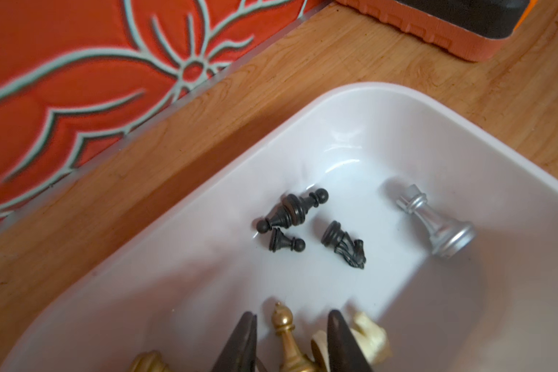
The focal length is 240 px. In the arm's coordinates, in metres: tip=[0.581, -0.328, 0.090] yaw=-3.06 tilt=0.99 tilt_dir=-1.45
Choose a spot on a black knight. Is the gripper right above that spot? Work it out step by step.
Black knight: at (344, 243)
Where the gripper would land: (294, 325)
Error right in the picture ≈ 0.033 m
Error up in the picture ≈ 0.043 m
Picture right, in the arm's axes = (cos(yaw), sin(yaw)) = (cos(-3.06), sin(-3.06)) = (-0.997, -0.082)
Picture up, in the arm's axes = (-sin(yaw), cos(yaw)) = (0.082, -0.997)
Move = error right × picture right + error up × picture up = 0.033 × (-0.997, -0.082) + 0.043 × (0.082, -0.997) = (-0.029, -0.046) m
Target = tip + move = (0.581, -0.328) + (-0.029, -0.046) = (0.552, -0.374) m
Length of the move = √((-0.029)² + (-0.046)²) = 0.054 m
Lined up (within 0.02 m)? 0.054 ≥ 0.02, so no
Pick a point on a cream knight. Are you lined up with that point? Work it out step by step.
Cream knight: at (370, 338)
Where the gripper would land: (294, 325)
Error right in the picture ≈ 0.042 m
Error up in the picture ≈ -0.005 m
Picture right, in the arm's axes = (cos(yaw), sin(yaw)) = (cos(-3.06), sin(-3.06)) = (-0.997, -0.082)
Picture up, in the arm's axes = (-sin(yaw), cos(yaw)) = (0.082, -0.997)
Move = error right × picture right + error up × picture up = 0.042 × (-0.997, -0.082) + (-0.005) × (0.082, -0.997) = (-0.042, 0.002) m
Target = tip + move = (0.581, -0.328) + (-0.042, 0.002) = (0.539, -0.326) m
Length of the move = √((-0.042)² + 0.002²) = 0.042 m
Lined up (within 0.02 m)? 0.042 ≥ 0.02, so no
